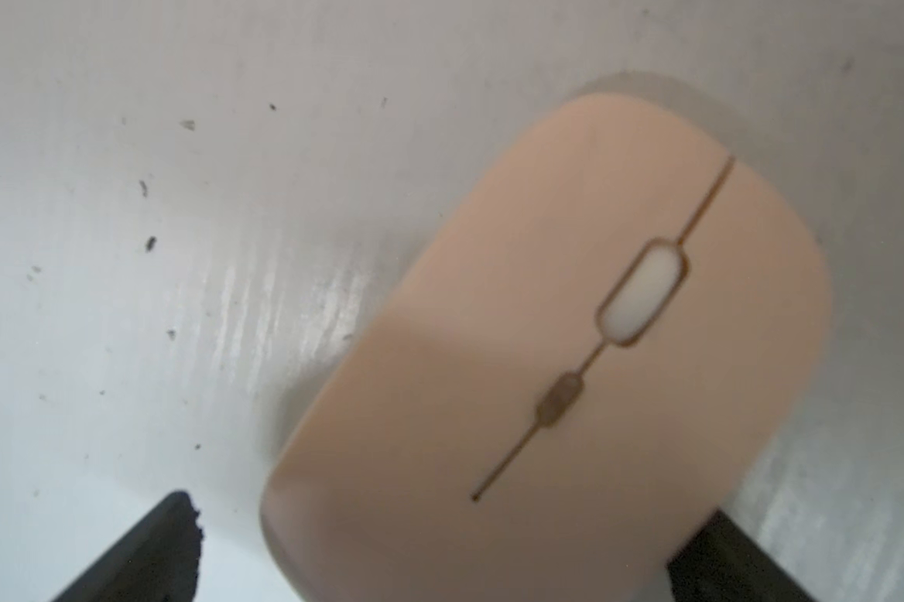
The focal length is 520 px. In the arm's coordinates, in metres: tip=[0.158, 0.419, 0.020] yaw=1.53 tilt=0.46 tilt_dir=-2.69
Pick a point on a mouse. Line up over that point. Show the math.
Mouse: pixel (562, 391)
Going straight down, the gripper lands at: (422, 503)
Error right in the picture ≈ 0.026 m
Error up in the picture ≈ 0.025 m
Picture right, in the arm's axes = (cos(yaw), sin(yaw)) = (cos(1.53), sin(1.53)) = (0.041, 0.999)
Picture up, in the arm's axes = (-sin(yaw), cos(yaw)) = (-0.999, 0.041)
Move = error right · picture right + error up · picture up = 0.026 · (0.041, 0.999) + 0.025 · (-0.999, 0.041) = (-0.024, 0.027) m
Goal = tip + move = (0.158, 0.419) + (-0.024, 0.027) = (0.134, 0.446) m
Length of the move = √((-0.024)² + 0.027²) = 0.036 m
Already lined up (within 0.02 m)? 0.036 ≥ 0.02, so no
